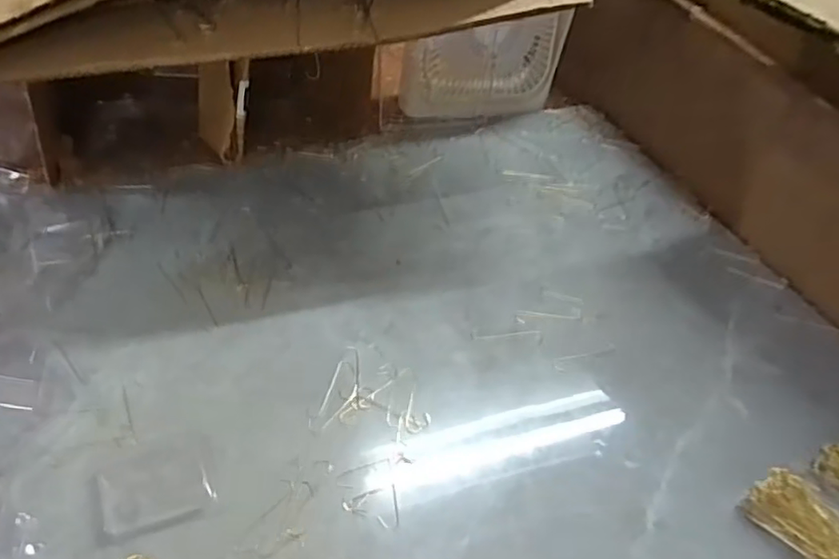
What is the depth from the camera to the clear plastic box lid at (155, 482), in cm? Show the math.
Edges: (95, 493), (211, 458)
Actual size parallel to the image plane ≈ 8.6 cm
Size in the image = √((211 − 95)² + (493 − 458)²) = 121 px
Focal length ≈ 620 px
Distance from the camera = focal length × actual size / size in the image = 620 × 8.6 / 121 = 44.1 cm
